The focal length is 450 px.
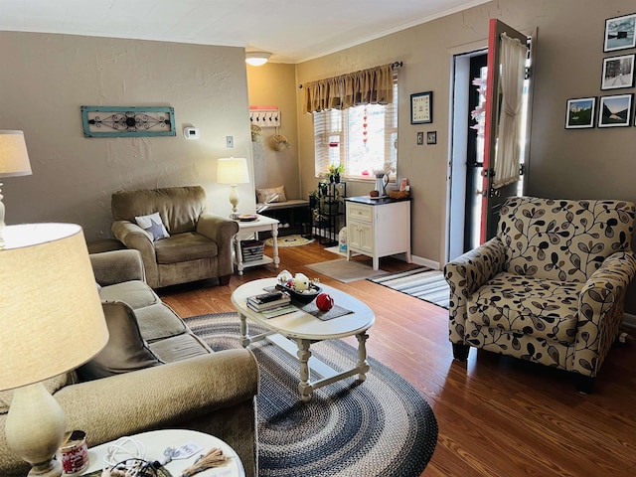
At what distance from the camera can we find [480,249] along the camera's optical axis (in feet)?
9.40

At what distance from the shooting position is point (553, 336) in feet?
7.54

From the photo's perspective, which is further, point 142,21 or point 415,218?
point 415,218

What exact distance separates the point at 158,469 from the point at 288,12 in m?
3.72

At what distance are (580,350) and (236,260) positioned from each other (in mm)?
3315

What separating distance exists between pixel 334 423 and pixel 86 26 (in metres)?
4.01

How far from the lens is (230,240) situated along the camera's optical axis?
167 inches

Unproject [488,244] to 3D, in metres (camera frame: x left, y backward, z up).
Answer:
(-1.13, -2.97, -0.04)

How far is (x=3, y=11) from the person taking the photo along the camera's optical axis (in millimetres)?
3510

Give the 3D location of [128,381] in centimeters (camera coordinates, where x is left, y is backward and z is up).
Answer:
(58, -137, -44)

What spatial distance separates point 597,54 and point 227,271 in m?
3.41

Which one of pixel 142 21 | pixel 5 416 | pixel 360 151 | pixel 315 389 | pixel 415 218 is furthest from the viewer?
pixel 360 151

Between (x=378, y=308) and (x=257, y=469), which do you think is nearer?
(x=257, y=469)

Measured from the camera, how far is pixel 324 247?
569 cm

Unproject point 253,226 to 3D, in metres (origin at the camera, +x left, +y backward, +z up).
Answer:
(0.66, -4.58, 0.13)

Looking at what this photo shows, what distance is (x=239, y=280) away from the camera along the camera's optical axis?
4.47 metres

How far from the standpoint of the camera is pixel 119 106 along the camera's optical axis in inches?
177

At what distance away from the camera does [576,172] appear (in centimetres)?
327

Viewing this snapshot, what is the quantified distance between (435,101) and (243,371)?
11.8 feet

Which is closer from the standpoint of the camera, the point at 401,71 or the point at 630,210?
the point at 630,210

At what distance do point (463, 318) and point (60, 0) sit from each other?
11.7ft

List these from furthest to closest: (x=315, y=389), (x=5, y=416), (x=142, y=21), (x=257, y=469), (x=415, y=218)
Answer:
1. (x=415, y=218)
2. (x=142, y=21)
3. (x=315, y=389)
4. (x=257, y=469)
5. (x=5, y=416)

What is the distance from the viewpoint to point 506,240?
120 inches
